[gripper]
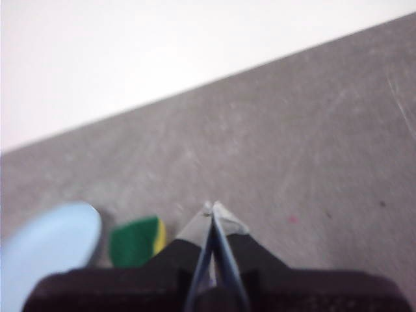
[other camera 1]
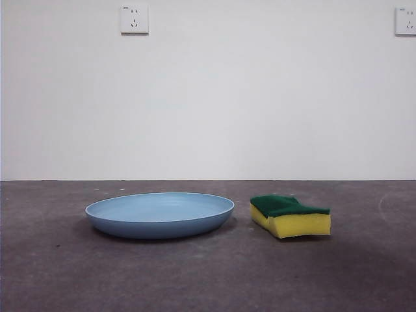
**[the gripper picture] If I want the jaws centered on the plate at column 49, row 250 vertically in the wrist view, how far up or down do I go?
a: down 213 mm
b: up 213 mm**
a

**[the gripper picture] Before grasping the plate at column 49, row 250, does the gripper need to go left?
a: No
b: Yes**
b

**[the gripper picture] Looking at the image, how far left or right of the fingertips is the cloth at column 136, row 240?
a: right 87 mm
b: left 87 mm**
b

